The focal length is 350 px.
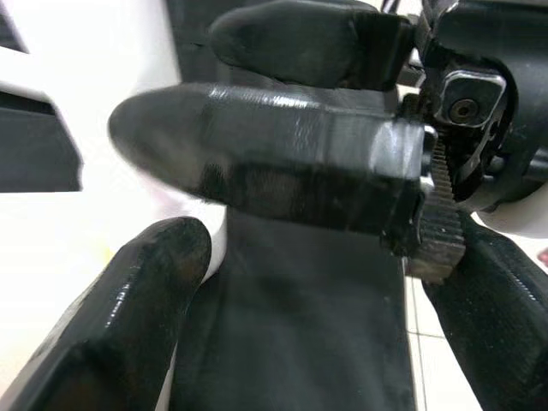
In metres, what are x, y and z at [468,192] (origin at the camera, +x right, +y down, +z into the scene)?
(0.050, -0.003, 0.092)

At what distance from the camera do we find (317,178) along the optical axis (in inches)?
2.40

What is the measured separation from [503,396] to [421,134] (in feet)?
0.16

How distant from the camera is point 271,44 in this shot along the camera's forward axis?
129mm

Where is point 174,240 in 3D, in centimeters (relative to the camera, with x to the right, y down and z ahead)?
(-2.4, 0.8, 7.9)

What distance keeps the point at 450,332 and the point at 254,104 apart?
0.07m

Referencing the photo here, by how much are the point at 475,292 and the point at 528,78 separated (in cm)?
4.7

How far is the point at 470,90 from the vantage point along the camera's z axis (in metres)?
0.08

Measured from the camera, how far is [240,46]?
134 mm

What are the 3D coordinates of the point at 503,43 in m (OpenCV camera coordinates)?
(0.048, -0.035, 0.074)

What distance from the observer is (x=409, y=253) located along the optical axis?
7.0 centimetres

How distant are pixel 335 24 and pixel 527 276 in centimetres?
9.9

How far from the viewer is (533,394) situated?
5.7 centimetres

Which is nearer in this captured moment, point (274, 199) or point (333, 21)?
point (274, 199)

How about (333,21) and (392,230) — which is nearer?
(392,230)

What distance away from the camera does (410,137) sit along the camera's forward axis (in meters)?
0.06

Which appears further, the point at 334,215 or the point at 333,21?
the point at 333,21

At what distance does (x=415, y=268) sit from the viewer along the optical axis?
0.07 m

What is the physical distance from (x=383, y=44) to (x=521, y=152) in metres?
0.07

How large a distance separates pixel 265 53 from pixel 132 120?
2.88 inches

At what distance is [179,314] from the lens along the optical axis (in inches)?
3.03
